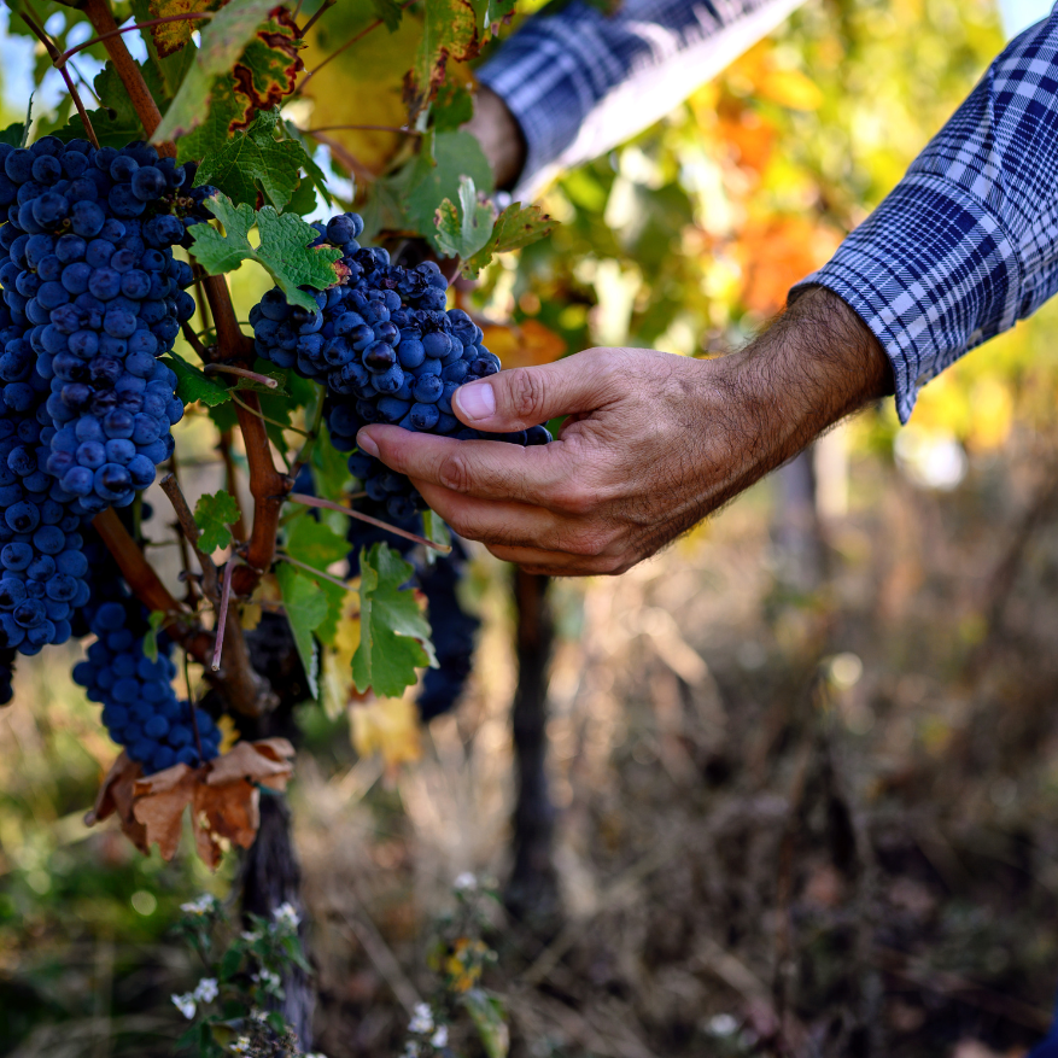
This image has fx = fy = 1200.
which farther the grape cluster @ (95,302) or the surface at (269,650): the surface at (269,650)
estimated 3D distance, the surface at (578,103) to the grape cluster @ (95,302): 41.1 cm
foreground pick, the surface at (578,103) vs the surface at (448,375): the surface at (448,375)
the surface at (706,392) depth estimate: 55.0 cm
